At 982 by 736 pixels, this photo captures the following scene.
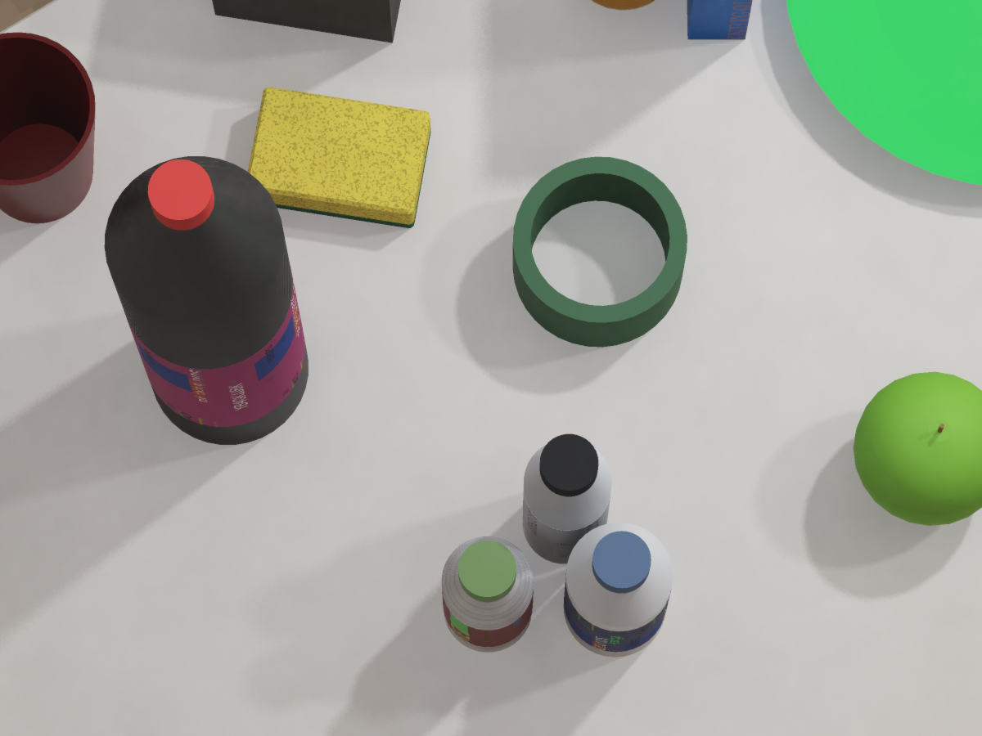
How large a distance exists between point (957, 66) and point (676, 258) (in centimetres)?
21.2

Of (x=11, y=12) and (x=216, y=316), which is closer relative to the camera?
(x=216, y=316)

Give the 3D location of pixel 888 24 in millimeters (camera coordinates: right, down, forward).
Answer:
(226, -195, 1985)

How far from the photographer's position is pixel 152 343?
5.764ft

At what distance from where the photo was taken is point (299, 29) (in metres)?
1.990

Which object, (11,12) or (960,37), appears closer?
(960,37)

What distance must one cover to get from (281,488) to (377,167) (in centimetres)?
18.7

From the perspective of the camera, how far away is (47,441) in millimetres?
1925

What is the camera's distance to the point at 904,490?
1.852 meters

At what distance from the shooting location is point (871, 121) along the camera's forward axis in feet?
6.406

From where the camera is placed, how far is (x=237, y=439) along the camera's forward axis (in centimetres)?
191.4

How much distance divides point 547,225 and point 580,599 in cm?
24.9

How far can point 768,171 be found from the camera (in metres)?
1.966

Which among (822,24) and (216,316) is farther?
(822,24)

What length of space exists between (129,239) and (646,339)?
36.8cm

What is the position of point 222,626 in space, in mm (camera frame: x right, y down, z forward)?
(-146, 141, 1896)

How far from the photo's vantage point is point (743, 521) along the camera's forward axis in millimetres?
1911
